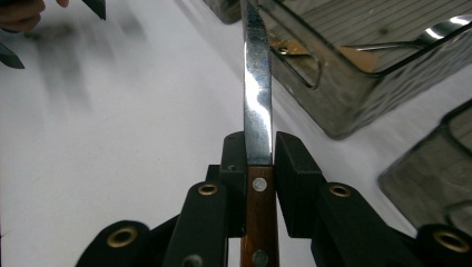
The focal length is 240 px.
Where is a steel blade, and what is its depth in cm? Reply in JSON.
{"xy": [257, 89], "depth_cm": 10.4}
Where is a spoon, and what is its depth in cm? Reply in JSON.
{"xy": [441, 29], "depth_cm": 24.3}
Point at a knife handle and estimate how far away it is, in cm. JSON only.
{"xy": [259, 241], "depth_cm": 7.6}
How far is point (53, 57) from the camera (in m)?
0.29
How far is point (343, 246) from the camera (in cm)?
5.3
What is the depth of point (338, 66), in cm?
14.5
